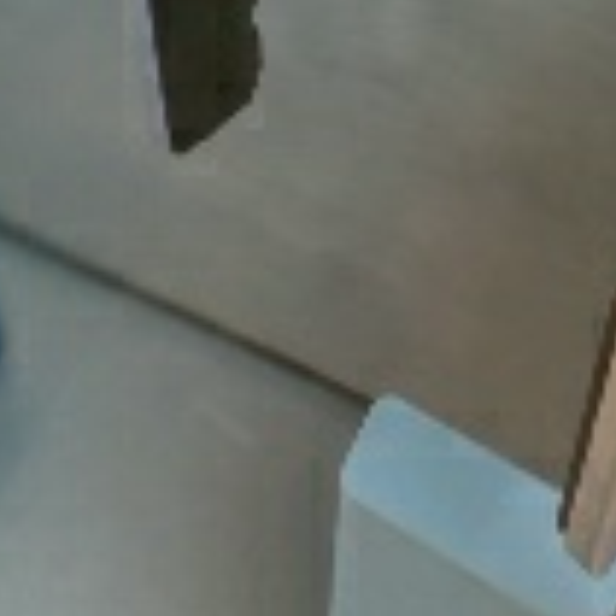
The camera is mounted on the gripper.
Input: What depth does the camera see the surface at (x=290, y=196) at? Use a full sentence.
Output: The camera is separated from the surface at (x=290, y=196) by 35.9 cm.
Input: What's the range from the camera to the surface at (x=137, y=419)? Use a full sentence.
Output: The distance from the camera to the surface at (x=137, y=419) comes out to 35.6 cm.
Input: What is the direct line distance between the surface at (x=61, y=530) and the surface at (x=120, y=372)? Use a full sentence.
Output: The distance separating the surface at (x=61, y=530) and the surface at (x=120, y=372) is roughly 5.7 cm.
